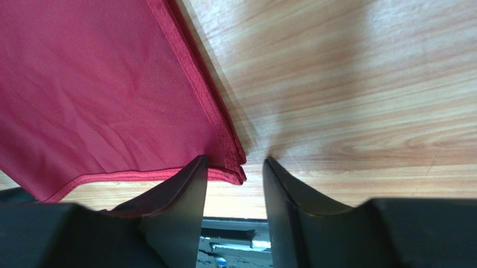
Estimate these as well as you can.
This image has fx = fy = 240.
Operator: left/right distance from the fingertips to the cloth at pixel (114,112)
Measure in centimeters. Round it. Leave out the unit. Count left as positive.
Robot: 8
Operator: What distance along the pointing axis separates the jaws from the cloth at pixel (114,112), in centimeters? Round it. Leave out the unit.
Robot: 3
